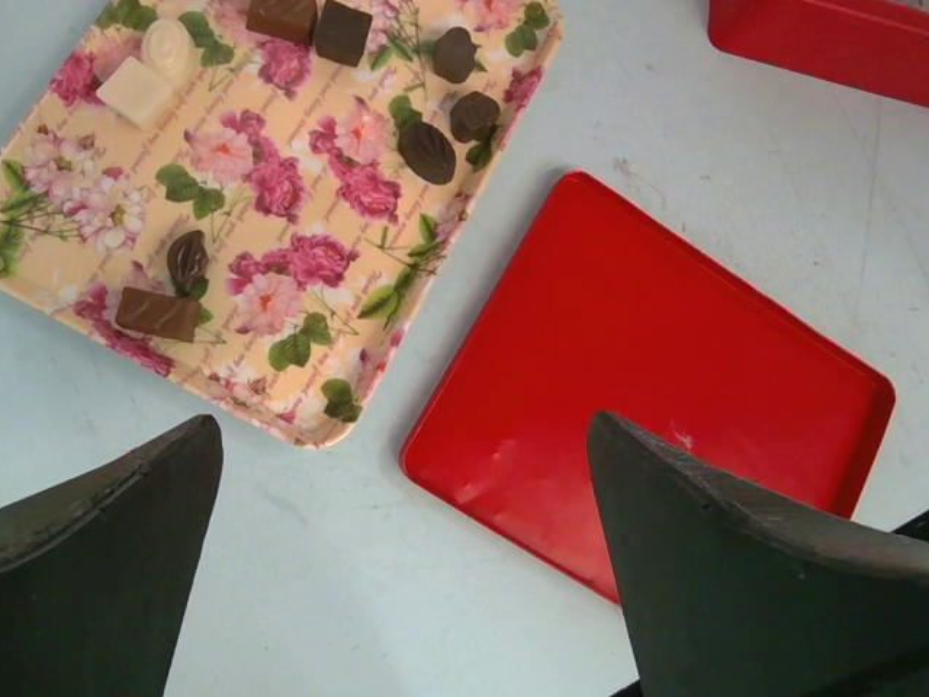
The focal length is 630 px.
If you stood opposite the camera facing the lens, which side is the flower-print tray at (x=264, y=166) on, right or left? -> Right.
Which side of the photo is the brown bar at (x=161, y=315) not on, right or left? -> Right.
